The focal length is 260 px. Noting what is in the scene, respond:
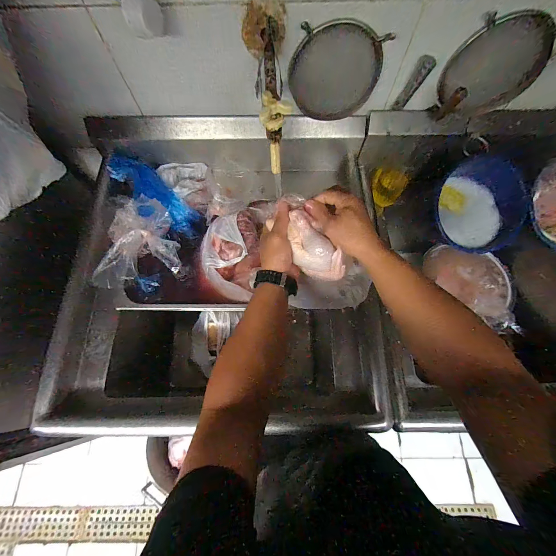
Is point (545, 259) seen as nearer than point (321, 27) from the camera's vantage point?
No

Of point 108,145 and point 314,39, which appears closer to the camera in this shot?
point 314,39

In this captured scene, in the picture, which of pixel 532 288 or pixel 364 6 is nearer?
pixel 364 6

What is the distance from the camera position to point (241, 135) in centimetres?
67.5

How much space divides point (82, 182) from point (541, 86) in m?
1.306

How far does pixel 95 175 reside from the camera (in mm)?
698

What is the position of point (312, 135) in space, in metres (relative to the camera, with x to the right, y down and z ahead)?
(0.088, -0.364, 0.670)

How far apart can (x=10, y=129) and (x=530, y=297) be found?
1365 millimetres

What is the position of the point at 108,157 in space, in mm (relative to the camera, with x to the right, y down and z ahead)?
(-458, -324, 707)

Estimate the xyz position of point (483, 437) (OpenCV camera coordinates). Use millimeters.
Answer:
(234, 182, 297)

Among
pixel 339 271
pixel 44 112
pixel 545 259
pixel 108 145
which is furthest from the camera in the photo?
pixel 545 259

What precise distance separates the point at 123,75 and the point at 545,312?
134.3 centimetres

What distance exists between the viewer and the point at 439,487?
114.5 centimetres

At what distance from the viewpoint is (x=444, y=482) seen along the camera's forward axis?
113.4 centimetres

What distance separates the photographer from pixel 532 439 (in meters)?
0.258

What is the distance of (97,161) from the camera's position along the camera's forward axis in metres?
0.698

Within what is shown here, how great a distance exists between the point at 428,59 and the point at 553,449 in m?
0.679

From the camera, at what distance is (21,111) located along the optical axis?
0.412m

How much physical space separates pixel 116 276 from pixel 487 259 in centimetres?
120.5

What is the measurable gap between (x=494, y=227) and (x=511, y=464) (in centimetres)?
60.9

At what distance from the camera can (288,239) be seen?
0.447 meters

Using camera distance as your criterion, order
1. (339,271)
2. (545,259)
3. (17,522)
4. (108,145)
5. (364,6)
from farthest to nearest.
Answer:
(17,522) → (545,259) → (108,145) → (364,6) → (339,271)

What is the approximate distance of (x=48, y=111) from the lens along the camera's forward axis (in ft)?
1.955
